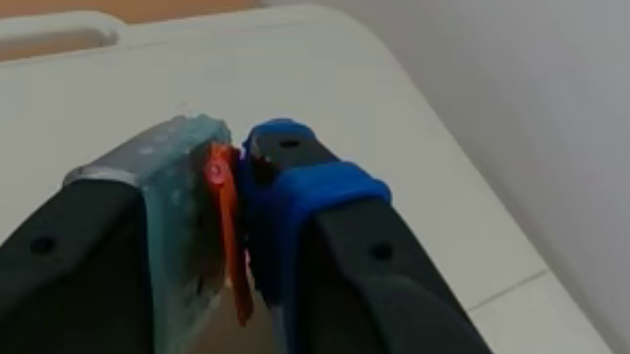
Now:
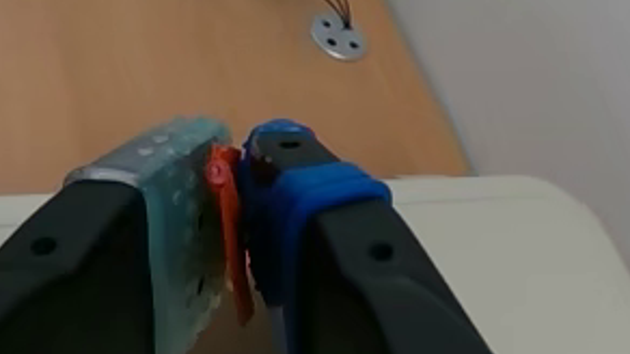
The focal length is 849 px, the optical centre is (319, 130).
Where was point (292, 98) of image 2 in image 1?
out of view
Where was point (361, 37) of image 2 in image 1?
out of view
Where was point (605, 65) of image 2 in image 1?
out of view
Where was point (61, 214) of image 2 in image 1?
on the gripper
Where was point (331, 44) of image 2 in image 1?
out of view
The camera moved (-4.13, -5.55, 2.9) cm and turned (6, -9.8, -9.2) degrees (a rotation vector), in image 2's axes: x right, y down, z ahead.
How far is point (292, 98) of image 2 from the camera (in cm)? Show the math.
Same point in image 1: out of view, so can't triangulate
Estimated depth: about 89.0 cm
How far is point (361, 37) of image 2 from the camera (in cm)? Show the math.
Same point in image 1: out of view, so can't triangulate
Estimated depth: about 100.0 cm
